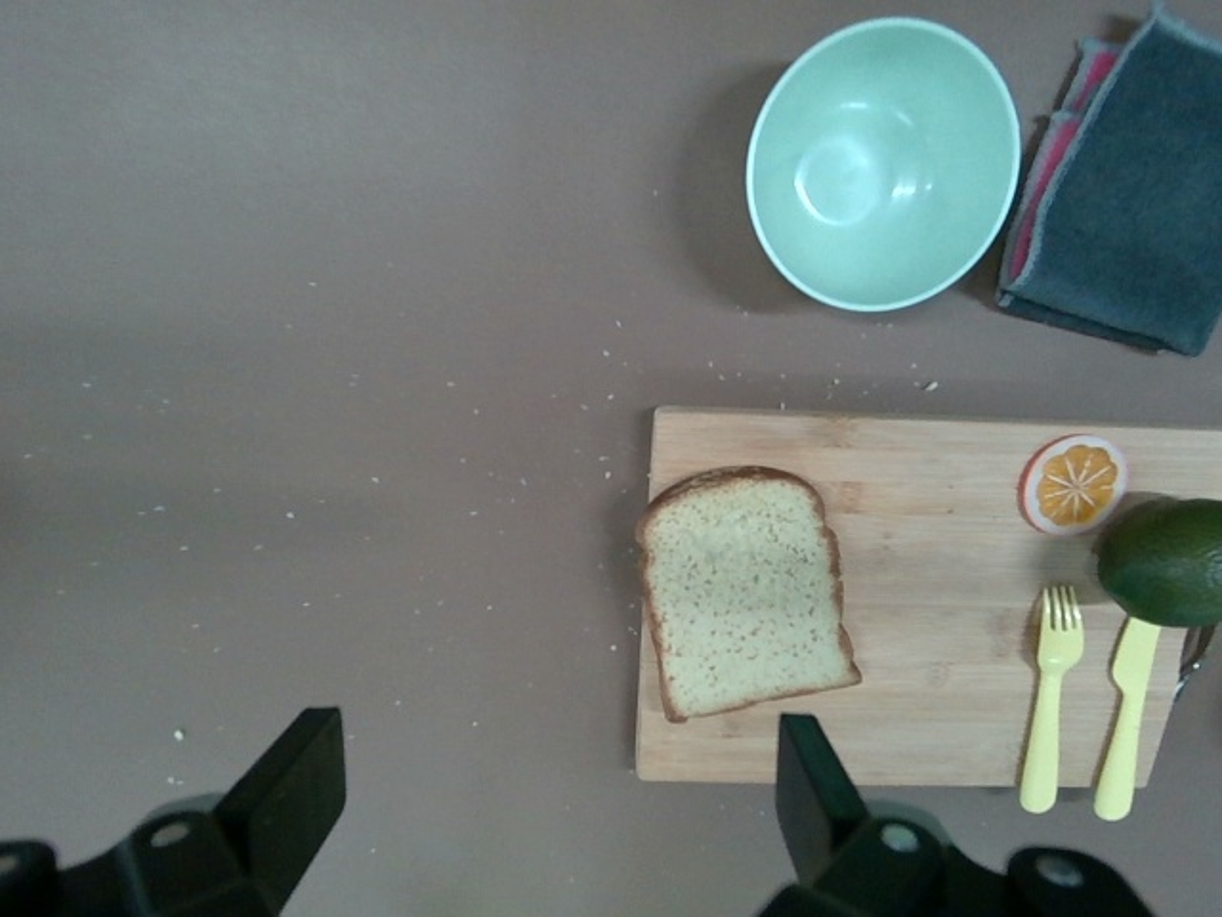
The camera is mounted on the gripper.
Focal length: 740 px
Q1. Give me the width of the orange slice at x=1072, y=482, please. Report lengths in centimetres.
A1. 6.1cm

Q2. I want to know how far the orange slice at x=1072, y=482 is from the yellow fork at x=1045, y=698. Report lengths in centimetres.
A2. 13.8cm

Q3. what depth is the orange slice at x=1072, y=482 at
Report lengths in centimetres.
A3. 40.1cm

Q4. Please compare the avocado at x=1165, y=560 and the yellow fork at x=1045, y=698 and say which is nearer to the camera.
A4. the avocado

